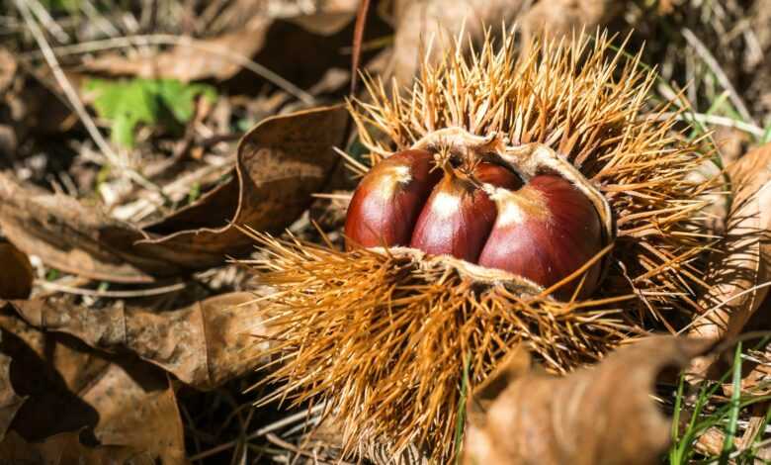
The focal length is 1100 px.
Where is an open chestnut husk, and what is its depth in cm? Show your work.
Position in the image: (488, 239)
Edge pixels: (267, 398), (674, 117)
Size in pixels = √((674 - 267)² + (398 - 117)²) = 495 px
True size ≈ 9.2 cm
Distance from the camera = focal length · true size / size in pixels = 1100 · 9.2 / 495 = 20.4 cm
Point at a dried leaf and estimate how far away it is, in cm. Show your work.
Position in the image: (166, 333)
Edge pixels: (10, 304), (263, 347)
Size in pixels = √((263 - 10)² + (347 - 304)²) = 257 px
True size ≈ 5.5 cm
Distance from the camera = focal length · true size / size in pixels = 1100 · 5.5 / 257 = 23.5 cm
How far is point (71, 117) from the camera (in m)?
0.324
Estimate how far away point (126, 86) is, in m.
0.322
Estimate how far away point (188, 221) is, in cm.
24.9
